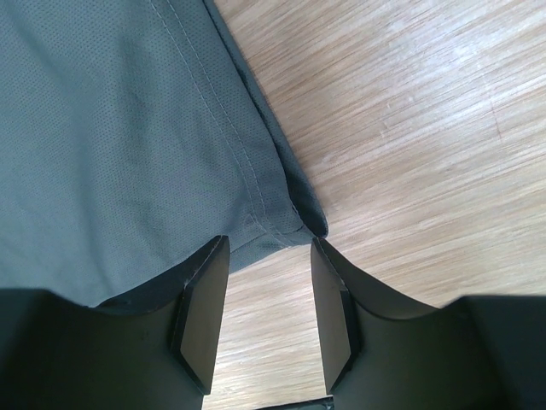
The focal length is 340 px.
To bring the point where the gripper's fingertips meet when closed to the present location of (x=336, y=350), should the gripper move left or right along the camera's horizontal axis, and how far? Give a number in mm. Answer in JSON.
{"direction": "right", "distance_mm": 20}

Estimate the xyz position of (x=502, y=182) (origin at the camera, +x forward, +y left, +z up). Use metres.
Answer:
(0.148, -0.102, 0.010)

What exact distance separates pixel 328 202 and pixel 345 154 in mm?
27

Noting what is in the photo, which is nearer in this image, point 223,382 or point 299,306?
point 299,306

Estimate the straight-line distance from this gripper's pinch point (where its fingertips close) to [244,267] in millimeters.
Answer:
44

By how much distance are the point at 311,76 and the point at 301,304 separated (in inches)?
5.21

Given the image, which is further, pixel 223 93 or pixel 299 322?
pixel 299 322

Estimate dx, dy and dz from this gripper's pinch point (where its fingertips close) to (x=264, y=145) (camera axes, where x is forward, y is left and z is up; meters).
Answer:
(0.002, 0.002, 0.045)

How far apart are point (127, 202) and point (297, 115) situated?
106 millimetres

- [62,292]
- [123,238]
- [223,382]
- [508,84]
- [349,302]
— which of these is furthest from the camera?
[223,382]

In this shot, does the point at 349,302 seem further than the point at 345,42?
No

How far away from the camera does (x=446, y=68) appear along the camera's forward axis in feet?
0.424

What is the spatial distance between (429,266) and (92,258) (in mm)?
198

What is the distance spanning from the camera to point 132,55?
144mm

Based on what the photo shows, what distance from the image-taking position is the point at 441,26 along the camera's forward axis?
0.123 m

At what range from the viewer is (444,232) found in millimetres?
165

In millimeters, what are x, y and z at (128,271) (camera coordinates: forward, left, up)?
(207, 91, -42)

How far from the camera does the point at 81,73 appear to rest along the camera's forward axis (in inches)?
5.99

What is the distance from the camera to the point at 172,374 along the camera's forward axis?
0.235 ft

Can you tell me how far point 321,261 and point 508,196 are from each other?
0.099m

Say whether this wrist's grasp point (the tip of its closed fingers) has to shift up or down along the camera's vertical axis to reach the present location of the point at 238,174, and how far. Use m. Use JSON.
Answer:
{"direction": "up", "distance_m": 0.032}

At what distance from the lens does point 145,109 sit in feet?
0.512

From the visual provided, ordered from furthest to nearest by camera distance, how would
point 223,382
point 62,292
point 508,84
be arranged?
point 223,382, point 62,292, point 508,84

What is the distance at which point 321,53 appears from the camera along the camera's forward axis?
13.3 centimetres

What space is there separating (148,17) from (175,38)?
1.3 cm

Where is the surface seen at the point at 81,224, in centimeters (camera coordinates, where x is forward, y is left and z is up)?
(19.6, 11.4, -1.2)

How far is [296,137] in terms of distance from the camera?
15.2 cm
